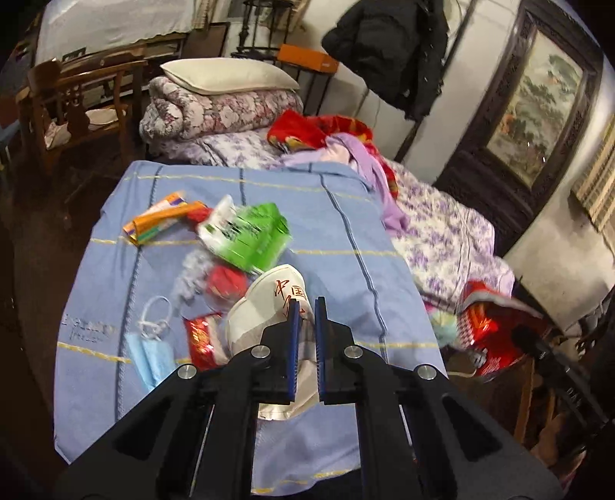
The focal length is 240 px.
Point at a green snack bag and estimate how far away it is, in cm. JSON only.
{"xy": [248, 237], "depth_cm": 24.2}
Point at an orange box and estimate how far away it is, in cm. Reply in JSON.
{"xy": [306, 58], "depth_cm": 107.4}
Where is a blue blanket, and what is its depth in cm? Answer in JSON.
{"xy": [346, 259], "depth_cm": 34.1}
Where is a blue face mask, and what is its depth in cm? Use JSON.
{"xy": [152, 358], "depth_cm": 15.4}
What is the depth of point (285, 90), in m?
1.110
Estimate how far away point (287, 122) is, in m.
1.005
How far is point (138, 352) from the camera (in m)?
0.152
